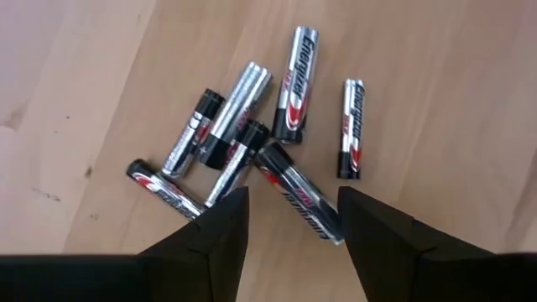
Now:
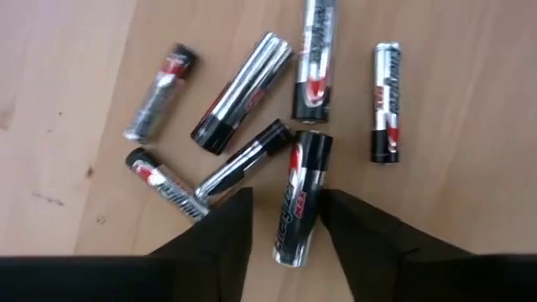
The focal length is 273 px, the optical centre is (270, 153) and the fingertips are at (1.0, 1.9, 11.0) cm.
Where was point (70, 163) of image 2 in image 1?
[71, 162]
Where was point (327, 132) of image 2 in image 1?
[300, 152]
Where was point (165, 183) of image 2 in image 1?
[163, 190]
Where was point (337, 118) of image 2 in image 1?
[309, 142]
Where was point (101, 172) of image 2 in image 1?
[99, 173]
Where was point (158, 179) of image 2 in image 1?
[156, 186]
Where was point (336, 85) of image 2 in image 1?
[310, 113]
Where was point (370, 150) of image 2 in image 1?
[337, 168]
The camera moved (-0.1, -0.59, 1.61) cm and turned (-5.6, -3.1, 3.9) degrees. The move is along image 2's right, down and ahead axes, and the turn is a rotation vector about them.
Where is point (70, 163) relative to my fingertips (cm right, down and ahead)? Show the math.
In image 1: (71, 162)
Lens distortion: small
With the camera's turn undone = (71, 162) rotated by (5.6, 3.1, -3.9) degrees = (93, 148)
Disparity in x = 93 − 70 = 23 px
Pixels from centre = 93 − 270 = -177 px
Depth = (focal length × move right − pixels from centre × move ahead) / disparity = (273 × (-0.1) − (-177) × 1.61) / 23 = (-27.3 − (-284.97)) / 23 = 257.67 / 23 = 11.2 cm
Right of the camera = (x − centre x) × depth / focal length = (70 − 270) × 11.2 / 273 = -8.2 cm
Down from the camera = (y − centre y) × depth / focal length = (163 − 153) × 11.2 / 273 = 0.4 cm
Offset = (right, down, depth) − fingertips = (-8.2, 0.4, 11.2) − (1.0, 1.9, 11.0) = (-9.2, -1.5, 0.2) cm
Between the fingers? no
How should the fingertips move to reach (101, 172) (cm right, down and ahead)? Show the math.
In image 1: (99, 173)
Lens distortion: small
With the camera's turn undone = (99, 173) rotated by (5.6, 3.1, -3.9) degrees = (120, 157)
Disparity in x = 120 − 101 = 19 px
Pixels from centre = 120 − 270 = -150 px
Depth = (focal length × move right − pixels from centre × move ahead) / disparity = (273 × (-0.1) − (-150) × 1.61) / 19 = (-27.3 − (-241.5)) / 19 = 214.2 / 19 = 11.3 cm
Right of the camera = (x − centre x) × depth / focal length = (101 − 270) × 11.3 / 273 = -7.0 cm
Down from the camera = (y − centre y) × depth / focal length = (172 − 153) × 11.3 / 273 = 0.8 cm
Offset = (right, down, depth) − fingertips = (-7.0, 0.8, 11.3) − (1.0, 1.9, 11.0) = (-8.0, -1.1, 0.3) cm
Between the fingers? no
